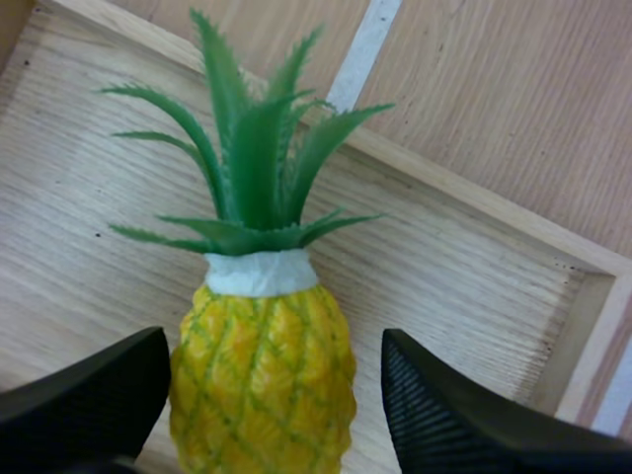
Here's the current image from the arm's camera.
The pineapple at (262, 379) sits 94 millimetres from the camera.
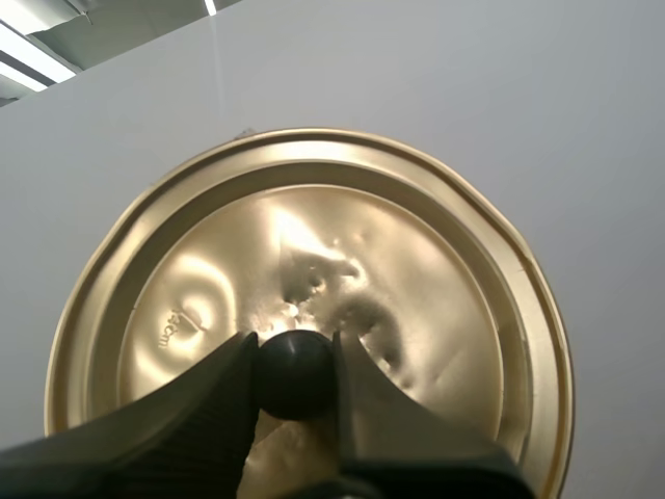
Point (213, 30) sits 422 millimetres from the camera.
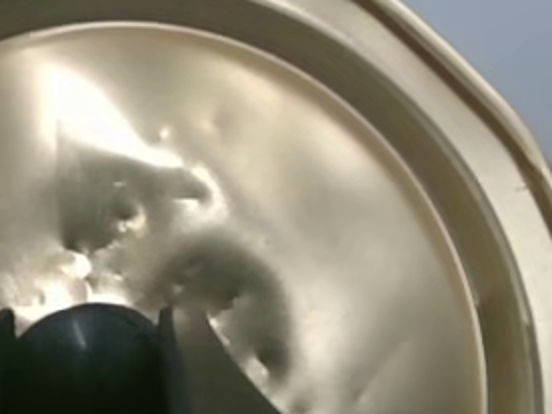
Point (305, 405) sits 142 millimetres from the camera.
